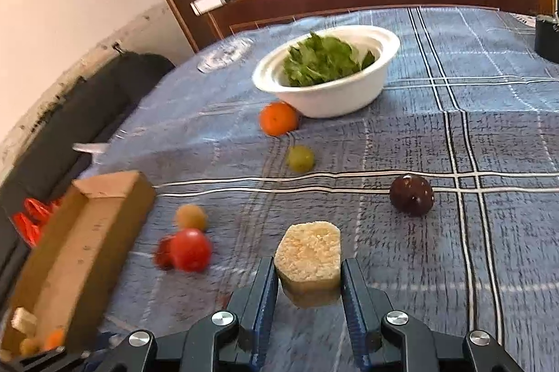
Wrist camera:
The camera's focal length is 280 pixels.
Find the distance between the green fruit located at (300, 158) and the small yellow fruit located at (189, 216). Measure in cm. 10
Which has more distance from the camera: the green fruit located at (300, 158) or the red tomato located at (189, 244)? green fruit
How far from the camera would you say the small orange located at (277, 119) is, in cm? 25
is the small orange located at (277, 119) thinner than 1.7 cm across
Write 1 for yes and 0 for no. 0
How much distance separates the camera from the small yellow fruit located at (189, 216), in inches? 8
